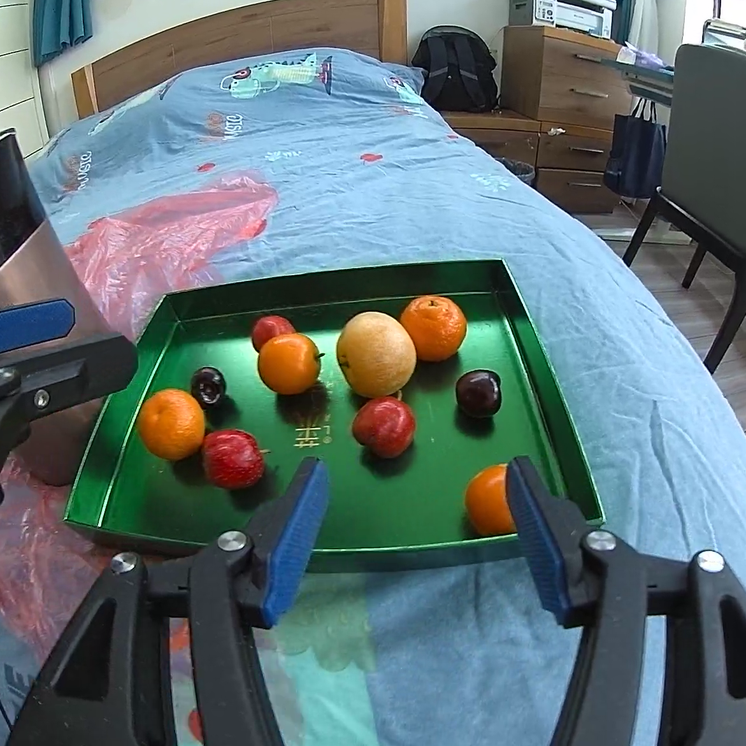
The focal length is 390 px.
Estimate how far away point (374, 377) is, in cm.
22.4
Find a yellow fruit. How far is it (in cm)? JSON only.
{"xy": [376, 353], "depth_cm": 22.0}
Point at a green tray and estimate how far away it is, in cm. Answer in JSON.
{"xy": [397, 514], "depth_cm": 19.6}
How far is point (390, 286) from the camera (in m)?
0.31
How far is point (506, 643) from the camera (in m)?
0.14
